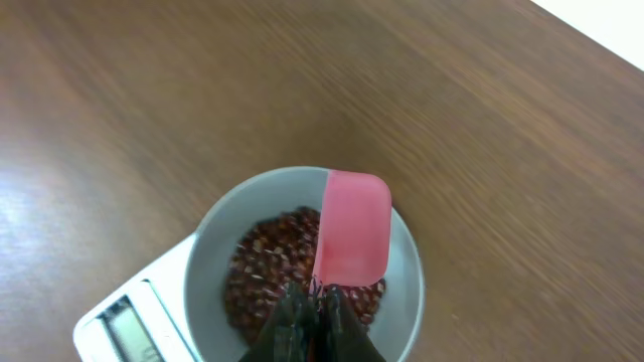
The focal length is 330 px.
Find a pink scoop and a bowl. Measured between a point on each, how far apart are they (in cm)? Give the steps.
Pink scoop: at (352, 255), depth ~ 9.5 cm
Bowl: at (285, 189), depth ~ 19.6 cm
Offset in the image plane ~ 3.4 cm
Depth offset = 19.6 - 9.5 = 10.1 cm
Distance = sqrt(offset in the image plane**2 + depth offset**2) = sqrt(3.4**2 + 10.1**2) = 10.7 cm
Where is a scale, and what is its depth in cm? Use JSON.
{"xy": [133, 330], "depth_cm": 21.4}
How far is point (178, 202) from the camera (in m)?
0.27
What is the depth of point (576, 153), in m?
0.29
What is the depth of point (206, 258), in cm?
17.6
